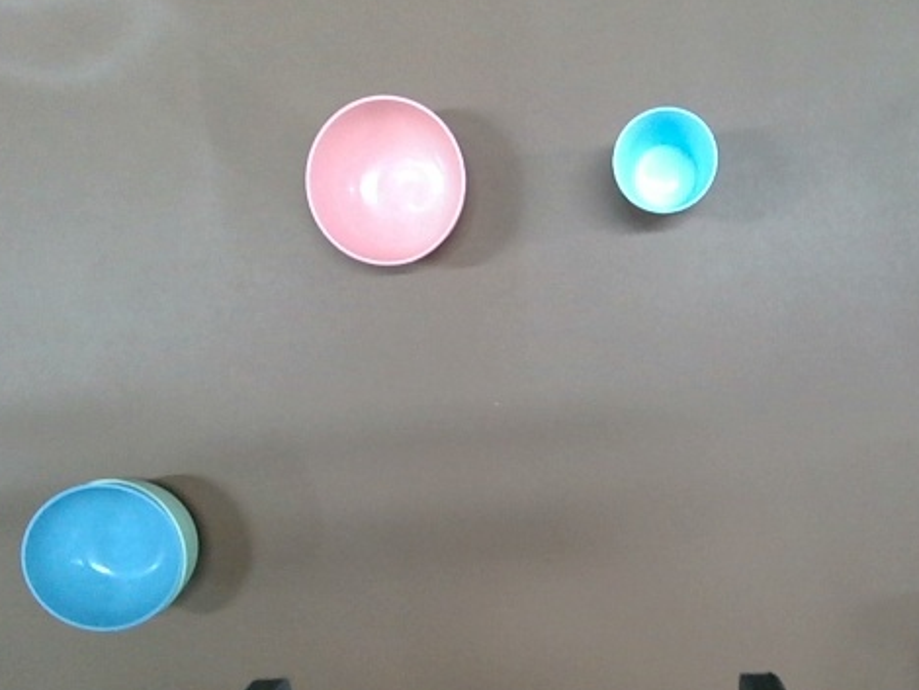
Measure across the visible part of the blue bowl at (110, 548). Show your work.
Physical size ≈ 14.7 cm
Opposite edges: (22, 555), (196, 555)
Size in pixels = 196 − 22 = 174 px
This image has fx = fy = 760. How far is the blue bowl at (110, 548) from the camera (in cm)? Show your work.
Depth = focal length × physical size ÷ size in pixels = 760 × 14.7 ÷ 174 = 64.2 cm
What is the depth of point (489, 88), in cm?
64.6
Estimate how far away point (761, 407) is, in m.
0.656
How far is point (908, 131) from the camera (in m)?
0.611
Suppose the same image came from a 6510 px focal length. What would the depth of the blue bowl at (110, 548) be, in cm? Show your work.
Depth = focal length × physical size ÷ size in pixels = 6510 × 14.7 ÷ 174 = 550.0 cm
